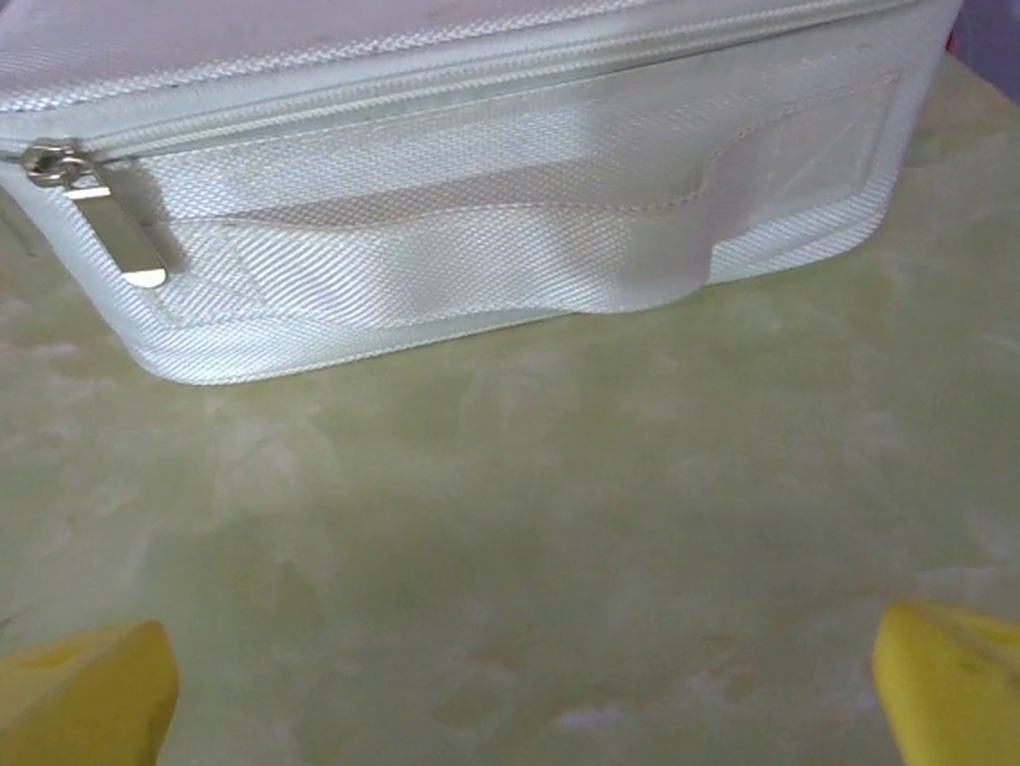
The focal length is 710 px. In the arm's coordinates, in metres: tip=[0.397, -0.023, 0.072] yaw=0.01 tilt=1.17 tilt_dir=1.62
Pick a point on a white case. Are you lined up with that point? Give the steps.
White case: pixel (333, 150)
Where the gripper would land if it went straight down: (554, 760)
Error right in the picture ≈ -0.037 m
Error up in the picture ≈ 0.101 m
Picture right, in the arm's axes = (cos(yaw), sin(yaw)) = (cos(0.01), sin(0.01)) = (1.000, 0.010)
Picture up, in the arm's axes = (-sin(yaw), cos(yaw)) = (-0.010, 1.000)
Move = error right · picture right + error up · picture up = -0.037 · (1.000, 0.010) + 0.101 · (-0.010, 1.000) = (-0.038, 0.101) m
Target = tip + move = (0.397, -0.023) + (-0.038, 0.101) = (0.359, 0.078) m
Distance to move = √((-0.038)² + 0.101²) = 0.108 m
Lined up (within 0.02 m)? 0.108 ≥ 0.02, so no
